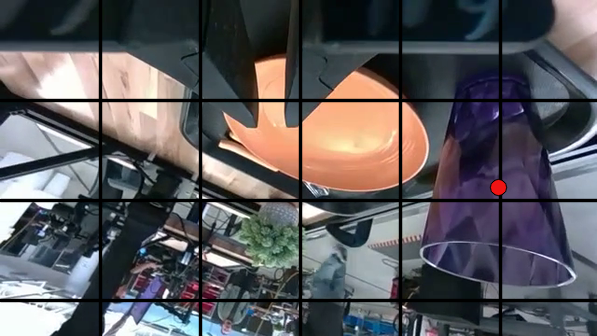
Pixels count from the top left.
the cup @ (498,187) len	17.1 centimeters
